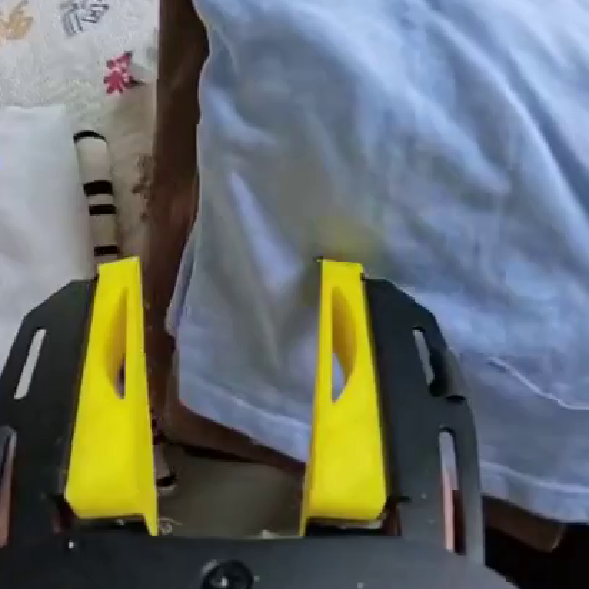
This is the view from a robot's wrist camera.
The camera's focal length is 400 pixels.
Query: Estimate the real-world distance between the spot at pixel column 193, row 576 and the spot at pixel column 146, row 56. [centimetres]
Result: 59.6
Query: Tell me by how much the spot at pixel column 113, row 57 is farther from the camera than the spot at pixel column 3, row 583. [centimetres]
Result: 43.2
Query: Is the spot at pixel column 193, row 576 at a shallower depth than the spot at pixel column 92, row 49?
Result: yep
